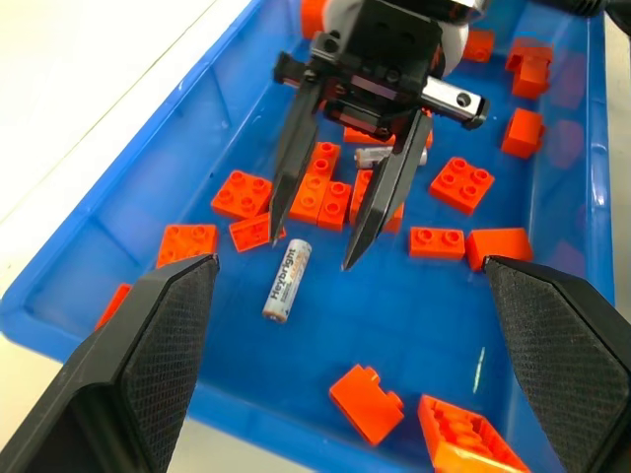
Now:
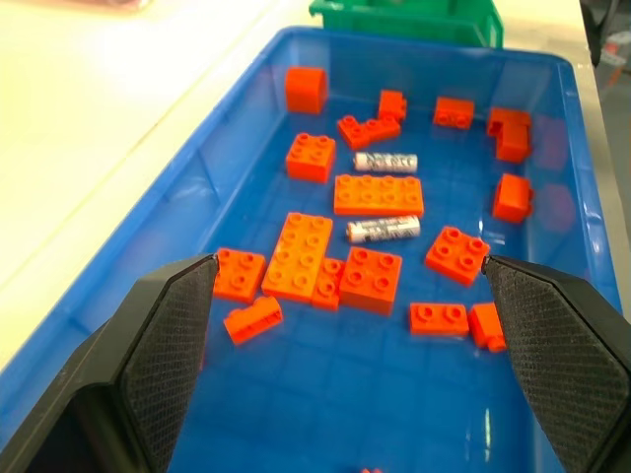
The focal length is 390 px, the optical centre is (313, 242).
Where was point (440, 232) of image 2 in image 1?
[446, 162]
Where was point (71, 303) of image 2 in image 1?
[93, 201]
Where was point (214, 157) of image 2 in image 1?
[227, 76]
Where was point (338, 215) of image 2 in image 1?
[347, 142]
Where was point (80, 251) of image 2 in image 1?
[97, 166]
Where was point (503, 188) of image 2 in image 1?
[514, 123]
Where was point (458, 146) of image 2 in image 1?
[474, 80]
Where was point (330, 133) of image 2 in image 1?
hidden
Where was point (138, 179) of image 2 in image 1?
[152, 100]
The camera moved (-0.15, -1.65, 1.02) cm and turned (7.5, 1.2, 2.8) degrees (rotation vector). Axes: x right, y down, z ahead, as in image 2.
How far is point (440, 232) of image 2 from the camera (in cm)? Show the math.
Match in image 1: (446, 162)
Lens distortion: small
Without the rotation = (446, 162) rotated by (-7.5, -1.2, -2.8) degrees = (432, 208)
Shift in y = 208 − 232 = -24 px
Pixels from centre = 208 − 242 = -34 px
Depth = (focal length × move down − pixels from centre × move ahead) ÷ shift = (390 × (-1.65) − (-34) × 1.02) ÷ (-24) = (-643.5 − (-34.68)) ÷ (-24) = -608.82 ÷ (-24) = 25.4 cm
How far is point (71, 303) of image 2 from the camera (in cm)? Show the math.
Match in image 1: (93, 201)
Lens distortion: small
Without the rotation = (93, 201) rotated by (-7.5, -1.2, -2.8) degrees = (82, 263)
Shift in y = 263 − 303 = -40 px
Pixels from centre = 263 − 242 = 21 px
Depth = (focal length × move down − pixels from centre × move ahead) ÷ shift = (390 × (-1.65) − 21 × 1.02) ÷ (-40) = (-643.5 − 21.42) ÷ (-40) = -664.92 ÷ (-40) = 16.6 cm
